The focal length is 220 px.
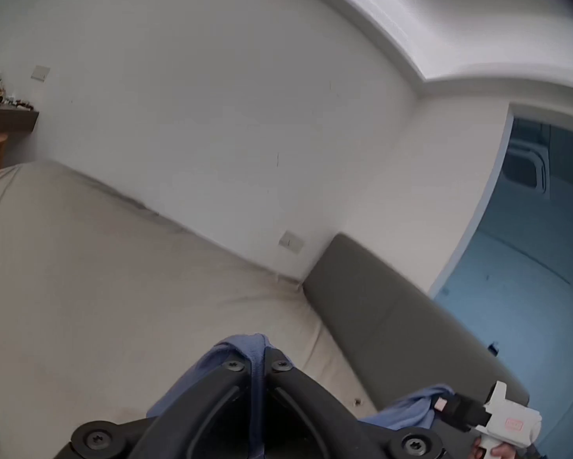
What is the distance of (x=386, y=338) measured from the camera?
891mm

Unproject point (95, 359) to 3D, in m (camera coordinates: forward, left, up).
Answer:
(0.302, 0.407, -0.275)

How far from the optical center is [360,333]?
102.2cm

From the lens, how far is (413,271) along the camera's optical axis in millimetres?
1036

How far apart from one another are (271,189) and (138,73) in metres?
1.113

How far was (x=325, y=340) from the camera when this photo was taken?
1.082 metres

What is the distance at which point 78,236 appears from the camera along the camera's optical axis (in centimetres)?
57.2

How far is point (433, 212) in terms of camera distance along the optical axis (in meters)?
1.086

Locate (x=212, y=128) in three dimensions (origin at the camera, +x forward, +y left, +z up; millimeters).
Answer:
(1165, 407, 593)

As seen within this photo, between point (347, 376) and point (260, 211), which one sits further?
point (260, 211)

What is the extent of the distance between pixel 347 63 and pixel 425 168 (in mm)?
870

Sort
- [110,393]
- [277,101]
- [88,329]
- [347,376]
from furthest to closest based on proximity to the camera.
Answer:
[277,101] > [347,376] > [88,329] > [110,393]

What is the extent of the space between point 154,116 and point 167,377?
1277 millimetres

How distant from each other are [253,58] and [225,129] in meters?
0.489

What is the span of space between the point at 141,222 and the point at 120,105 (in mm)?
731

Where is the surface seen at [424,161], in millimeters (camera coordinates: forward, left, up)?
(1275, -914, 462)

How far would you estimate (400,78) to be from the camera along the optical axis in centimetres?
140.4

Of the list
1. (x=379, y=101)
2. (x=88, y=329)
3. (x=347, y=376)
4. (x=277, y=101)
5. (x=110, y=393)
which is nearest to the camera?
(x=110, y=393)

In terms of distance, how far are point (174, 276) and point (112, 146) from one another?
3.000 feet

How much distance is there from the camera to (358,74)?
1.312 m

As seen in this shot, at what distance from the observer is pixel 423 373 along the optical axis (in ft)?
2.183

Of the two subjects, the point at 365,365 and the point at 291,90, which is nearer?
the point at 365,365

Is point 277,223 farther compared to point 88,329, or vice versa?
point 277,223
